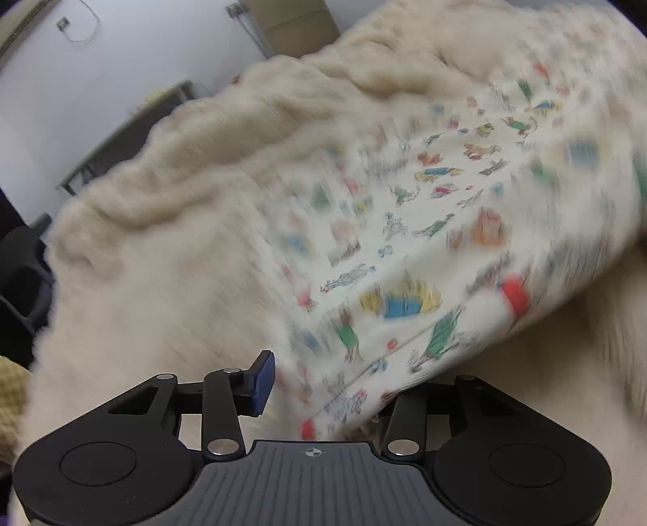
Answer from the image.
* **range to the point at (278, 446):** 6.2 cm.
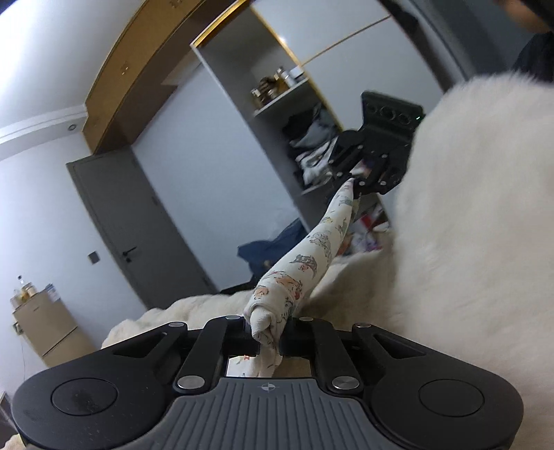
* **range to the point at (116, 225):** 218.6 cm.
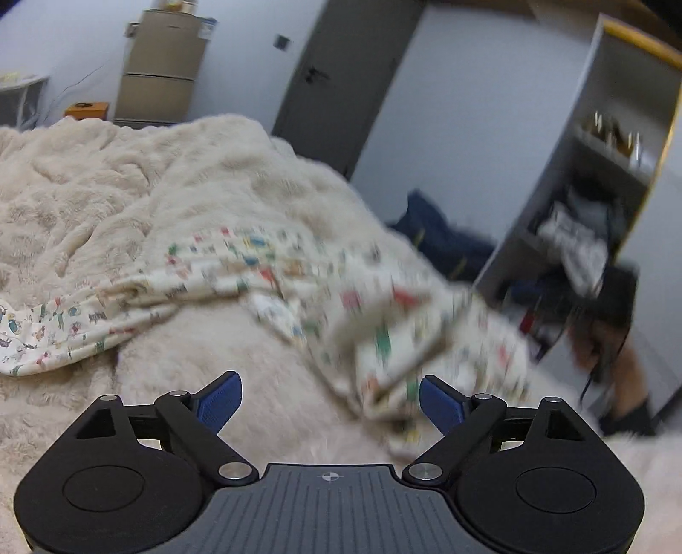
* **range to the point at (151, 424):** 8.1 cm.
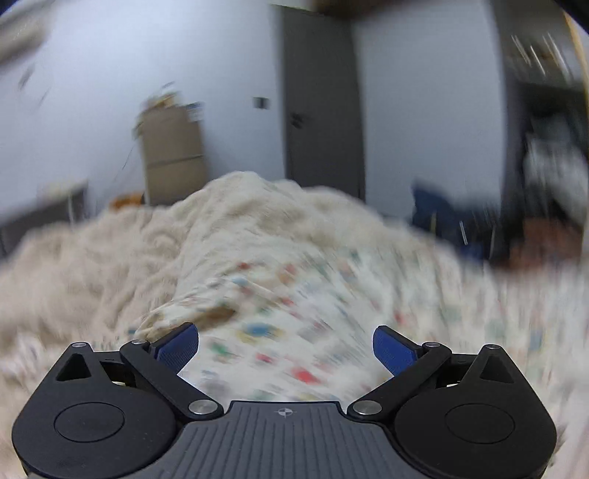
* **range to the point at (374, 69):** 198.8 cm.
